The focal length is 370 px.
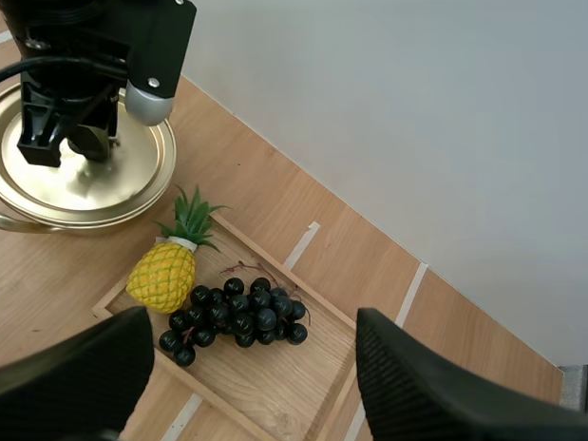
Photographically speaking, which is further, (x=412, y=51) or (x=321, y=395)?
(x=321, y=395)

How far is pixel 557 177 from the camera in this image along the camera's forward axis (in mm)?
344

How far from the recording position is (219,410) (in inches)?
14.50

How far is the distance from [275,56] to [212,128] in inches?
5.52

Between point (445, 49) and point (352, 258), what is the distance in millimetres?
276

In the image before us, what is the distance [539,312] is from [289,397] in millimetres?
353

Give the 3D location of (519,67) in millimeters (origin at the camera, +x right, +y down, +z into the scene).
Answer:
(183, -124, 296)

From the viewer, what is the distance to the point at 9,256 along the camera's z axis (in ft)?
1.184

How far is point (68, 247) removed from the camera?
383 mm

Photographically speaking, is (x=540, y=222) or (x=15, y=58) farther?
(x=15, y=58)

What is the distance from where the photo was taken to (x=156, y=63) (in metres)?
0.207

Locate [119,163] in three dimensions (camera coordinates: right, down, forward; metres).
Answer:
(-0.173, -0.056, 0.363)

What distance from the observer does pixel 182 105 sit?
0.503m

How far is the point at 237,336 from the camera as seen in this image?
0.367 m

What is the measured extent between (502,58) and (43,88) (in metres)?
0.337

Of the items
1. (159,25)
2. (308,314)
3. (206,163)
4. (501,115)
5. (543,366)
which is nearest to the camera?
(159,25)

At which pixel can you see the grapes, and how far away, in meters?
(235, 308), 0.352 meters

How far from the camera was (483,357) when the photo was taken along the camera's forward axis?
1.668 ft
